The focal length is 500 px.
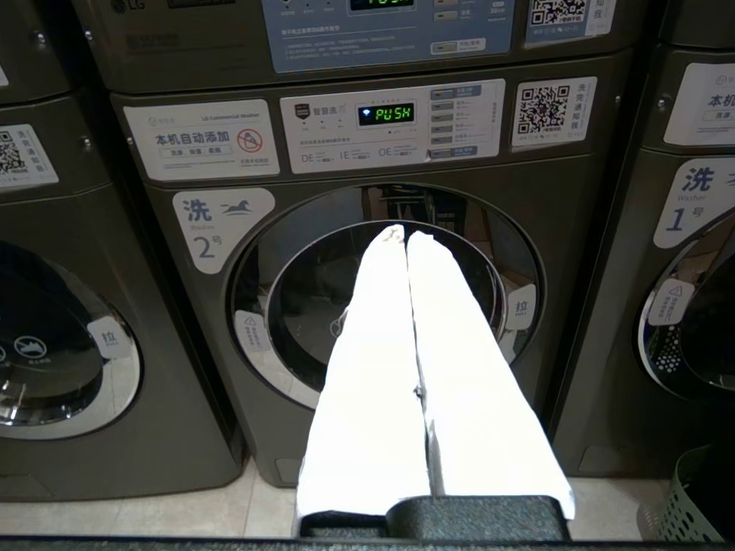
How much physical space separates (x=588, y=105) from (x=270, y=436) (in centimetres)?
89.0

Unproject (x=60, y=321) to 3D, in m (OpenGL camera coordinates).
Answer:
(-0.545, -0.081, -0.876)

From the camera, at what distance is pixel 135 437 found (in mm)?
1096

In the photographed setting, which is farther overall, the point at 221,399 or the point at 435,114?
the point at 221,399

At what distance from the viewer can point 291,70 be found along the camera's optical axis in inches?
23.66

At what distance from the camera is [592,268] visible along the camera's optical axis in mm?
870

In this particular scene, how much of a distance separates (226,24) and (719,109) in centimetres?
61.9

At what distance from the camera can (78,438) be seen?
1.083 meters

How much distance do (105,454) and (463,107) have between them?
1.068 meters

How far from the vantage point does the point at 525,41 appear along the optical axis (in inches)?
23.55

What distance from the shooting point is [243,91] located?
61.7 cm

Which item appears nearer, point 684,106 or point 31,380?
point 684,106

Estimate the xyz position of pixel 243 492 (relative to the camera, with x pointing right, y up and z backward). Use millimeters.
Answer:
(-317, -553, -1260)

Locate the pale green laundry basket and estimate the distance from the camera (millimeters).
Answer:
[688, 509], 878 millimeters

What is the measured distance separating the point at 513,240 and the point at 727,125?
31.0cm

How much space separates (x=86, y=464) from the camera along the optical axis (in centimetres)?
114.6

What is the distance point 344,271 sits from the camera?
2.700 feet
